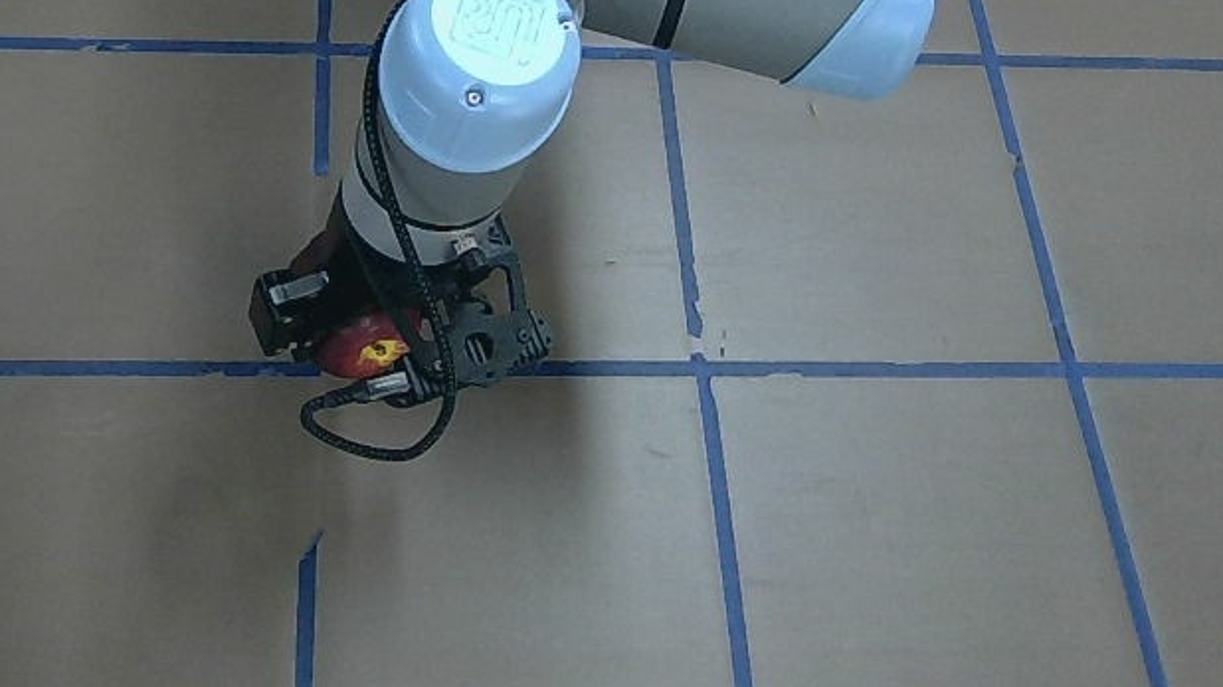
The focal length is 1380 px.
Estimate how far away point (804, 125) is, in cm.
95.6
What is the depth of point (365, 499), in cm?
81.1
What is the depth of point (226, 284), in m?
0.878
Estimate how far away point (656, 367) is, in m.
0.864
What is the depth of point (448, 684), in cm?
76.6
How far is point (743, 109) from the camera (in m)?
0.959
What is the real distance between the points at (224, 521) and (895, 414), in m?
0.416
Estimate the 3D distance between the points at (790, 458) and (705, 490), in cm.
5.7
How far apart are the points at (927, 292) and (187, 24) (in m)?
0.534
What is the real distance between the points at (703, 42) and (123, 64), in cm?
48.2
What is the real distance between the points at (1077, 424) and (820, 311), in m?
0.169
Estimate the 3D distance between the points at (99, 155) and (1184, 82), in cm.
76.7
